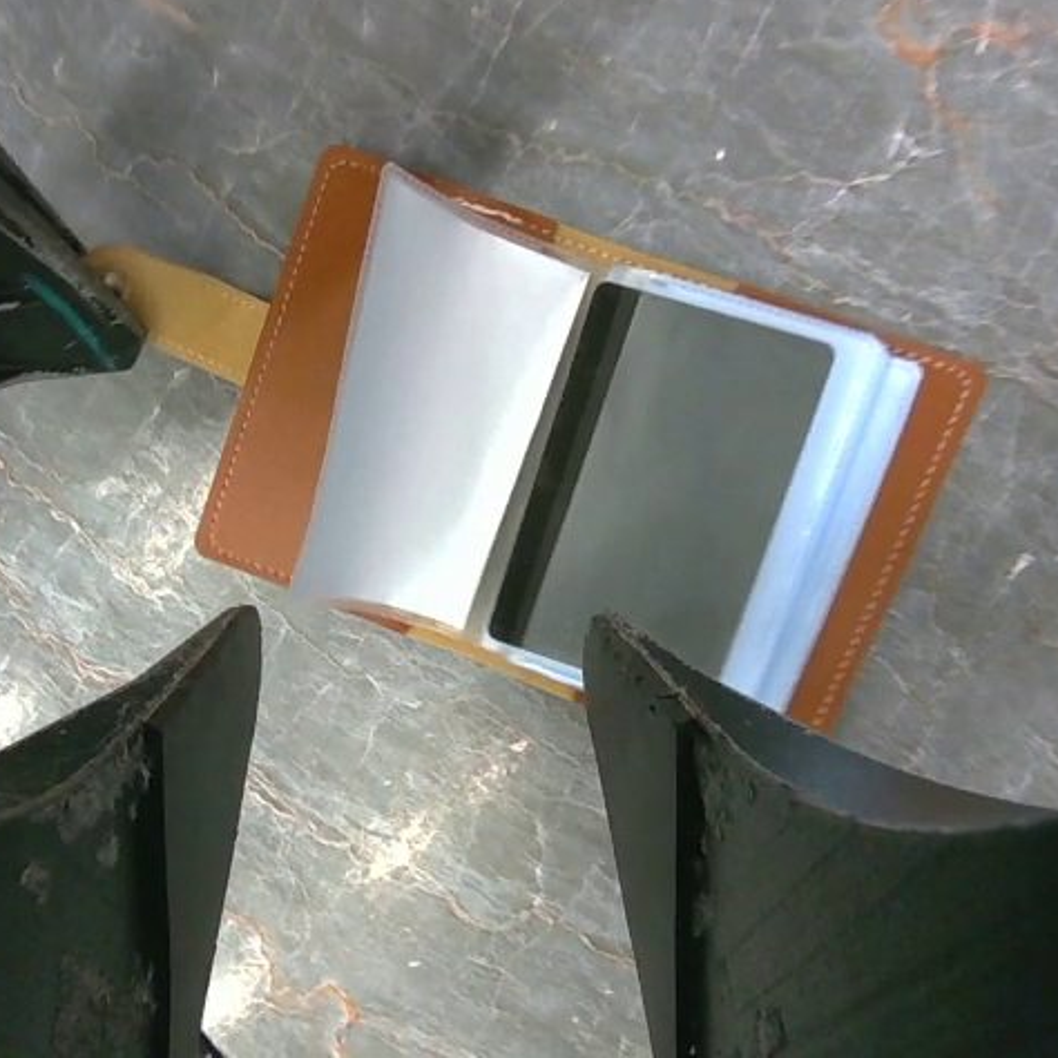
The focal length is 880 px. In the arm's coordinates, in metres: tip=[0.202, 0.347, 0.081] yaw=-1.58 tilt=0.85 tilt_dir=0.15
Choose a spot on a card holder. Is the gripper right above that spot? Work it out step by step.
Card holder: pixel (268, 476)
Spot straight below the gripper: (463, 586)
Offset right in the picture ≈ -0.047 m
Offset up in the picture ≈ 0.026 m
Picture right, in the arm's axes = (cos(yaw), sin(yaw)) = (cos(-1.58), sin(-1.58)) = (-0.009, -1.000)
Picture up, in the arm's axes = (-sin(yaw), cos(yaw)) = (1.000, -0.009)
Move = offset right · picture right + offset up · picture up = -0.047 · (-0.009, -1.000) + 0.026 · (1.000, -0.009) = (0.026, 0.047) m
New position = tip + move = (0.202, 0.347) + (0.026, 0.047) = (0.228, 0.394) m
Distance to move = √(0.026² + 0.047²) = 0.054 m
Lined up (within 0.02 m)? 0.054 ≥ 0.02, so no
